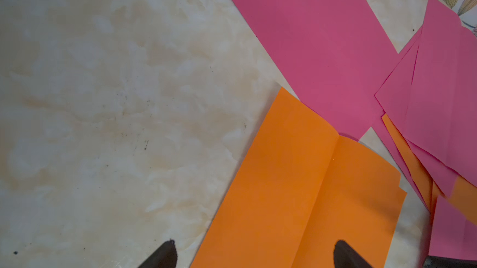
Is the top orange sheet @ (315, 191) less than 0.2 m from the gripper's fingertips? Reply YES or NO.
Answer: YES.
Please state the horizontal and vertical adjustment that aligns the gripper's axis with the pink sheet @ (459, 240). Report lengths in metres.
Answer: 0.348 m right / 0.184 m down.
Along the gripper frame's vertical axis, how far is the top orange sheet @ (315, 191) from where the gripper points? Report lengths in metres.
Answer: 0.054 m down.
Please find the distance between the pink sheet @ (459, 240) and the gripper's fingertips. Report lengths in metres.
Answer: Around 0.421 m.
